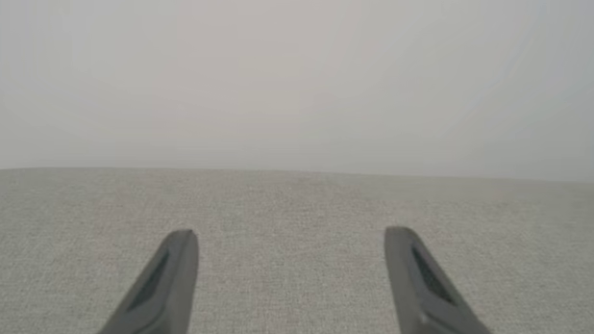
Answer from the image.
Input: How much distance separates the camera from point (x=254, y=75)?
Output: 64.7 centimeters.
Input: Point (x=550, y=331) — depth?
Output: 30.3 centimeters.
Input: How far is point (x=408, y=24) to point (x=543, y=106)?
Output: 25.3 centimeters.
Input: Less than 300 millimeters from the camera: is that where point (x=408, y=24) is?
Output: No.
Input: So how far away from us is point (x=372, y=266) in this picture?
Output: 35.3 centimeters.
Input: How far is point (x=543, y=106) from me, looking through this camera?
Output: 70.4 centimeters.
